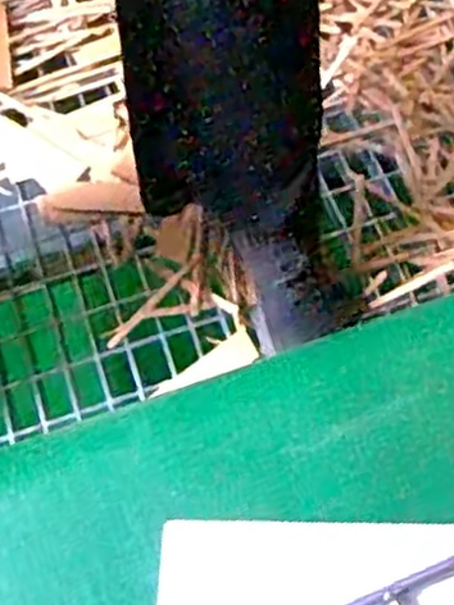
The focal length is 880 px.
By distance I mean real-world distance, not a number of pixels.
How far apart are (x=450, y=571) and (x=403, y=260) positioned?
0.518 metres

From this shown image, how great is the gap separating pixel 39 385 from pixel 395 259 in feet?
1.377

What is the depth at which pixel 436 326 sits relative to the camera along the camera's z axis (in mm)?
1186

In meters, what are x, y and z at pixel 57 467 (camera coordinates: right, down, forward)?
(-0.175, 0.171, 0.941)

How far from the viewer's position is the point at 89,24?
1213 mm

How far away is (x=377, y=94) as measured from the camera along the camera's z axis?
3.650ft

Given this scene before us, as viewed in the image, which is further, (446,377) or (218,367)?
(446,377)

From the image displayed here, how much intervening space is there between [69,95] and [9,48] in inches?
4.60

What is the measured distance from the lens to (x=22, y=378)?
3.218ft

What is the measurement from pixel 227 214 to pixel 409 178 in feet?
0.766

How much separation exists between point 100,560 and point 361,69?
2.216 feet

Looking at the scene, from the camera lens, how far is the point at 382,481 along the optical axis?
1.009 m

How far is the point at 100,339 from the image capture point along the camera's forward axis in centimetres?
99.0

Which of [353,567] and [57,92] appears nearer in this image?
[353,567]

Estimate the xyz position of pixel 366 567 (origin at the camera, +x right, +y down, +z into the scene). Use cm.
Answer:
(8.5, 16.1, 53.5)

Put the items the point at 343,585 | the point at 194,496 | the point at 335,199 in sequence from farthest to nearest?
the point at 335,199
the point at 194,496
the point at 343,585

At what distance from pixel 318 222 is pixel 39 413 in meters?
0.372

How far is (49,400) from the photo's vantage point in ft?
3.165

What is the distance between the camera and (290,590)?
20.91 inches

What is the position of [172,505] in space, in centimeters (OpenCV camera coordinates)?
(-5.6, 21.1, 93.2)

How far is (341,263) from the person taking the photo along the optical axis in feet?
3.277

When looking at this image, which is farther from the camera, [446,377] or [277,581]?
[446,377]

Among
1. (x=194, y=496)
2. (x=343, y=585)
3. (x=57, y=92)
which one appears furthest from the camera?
(x=57, y=92)
